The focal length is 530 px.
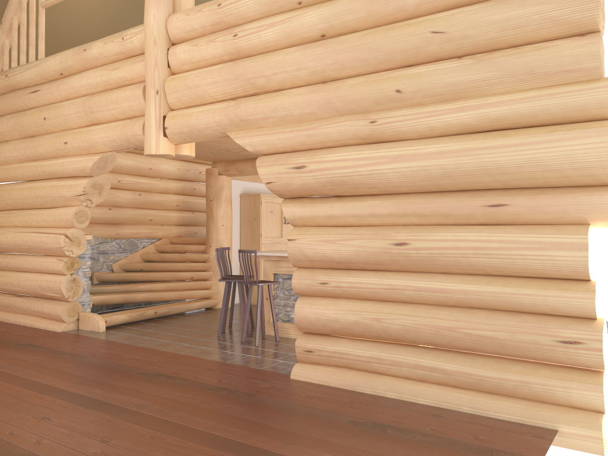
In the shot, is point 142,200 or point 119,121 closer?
point 119,121

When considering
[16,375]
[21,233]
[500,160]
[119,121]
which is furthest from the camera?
[21,233]

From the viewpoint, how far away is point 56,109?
27.4 feet

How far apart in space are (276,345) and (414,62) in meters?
4.16

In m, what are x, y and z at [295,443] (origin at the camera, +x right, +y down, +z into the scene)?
(-0.06, 1.59, 3.88)

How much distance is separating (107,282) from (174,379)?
17.9 ft

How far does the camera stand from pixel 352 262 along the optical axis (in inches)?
211

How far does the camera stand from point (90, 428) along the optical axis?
417 cm

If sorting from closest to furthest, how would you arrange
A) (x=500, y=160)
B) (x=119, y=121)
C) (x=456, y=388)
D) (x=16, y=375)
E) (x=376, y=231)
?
(x=500, y=160)
(x=456, y=388)
(x=376, y=231)
(x=16, y=375)
(x=119, y=121)

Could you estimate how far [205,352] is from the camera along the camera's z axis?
6.81 m

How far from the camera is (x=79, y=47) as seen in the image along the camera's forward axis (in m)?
8.16

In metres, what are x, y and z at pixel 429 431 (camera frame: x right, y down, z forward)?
(0.99, 1.60, 4.14)

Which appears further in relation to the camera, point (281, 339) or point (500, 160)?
point (281, 339)

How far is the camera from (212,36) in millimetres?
6573

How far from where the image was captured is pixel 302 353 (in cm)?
566

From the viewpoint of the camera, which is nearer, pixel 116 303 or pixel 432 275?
pixel 432 275

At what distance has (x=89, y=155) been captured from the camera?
8.00 meters

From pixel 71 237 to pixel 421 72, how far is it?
19.9 feet

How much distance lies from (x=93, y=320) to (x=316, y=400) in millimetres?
4820

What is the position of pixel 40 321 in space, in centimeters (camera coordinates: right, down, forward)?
(-428, 152, 856)

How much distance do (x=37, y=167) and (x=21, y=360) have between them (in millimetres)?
3641

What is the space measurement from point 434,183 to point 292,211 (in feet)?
5.50

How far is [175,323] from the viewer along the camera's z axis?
9.04 m
